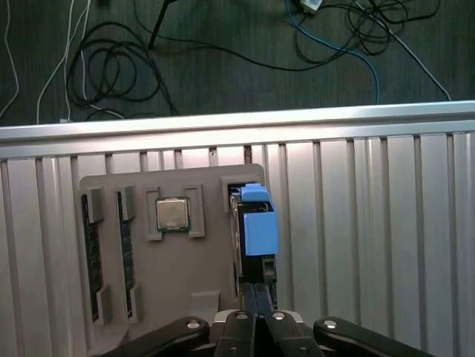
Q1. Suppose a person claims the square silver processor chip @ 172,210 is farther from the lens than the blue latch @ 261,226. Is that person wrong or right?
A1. right

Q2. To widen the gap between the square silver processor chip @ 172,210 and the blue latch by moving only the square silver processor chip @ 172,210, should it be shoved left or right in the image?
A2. left

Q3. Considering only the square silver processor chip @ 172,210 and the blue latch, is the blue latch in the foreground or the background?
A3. the foreground

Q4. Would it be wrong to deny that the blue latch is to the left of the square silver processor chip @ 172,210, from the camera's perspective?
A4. no

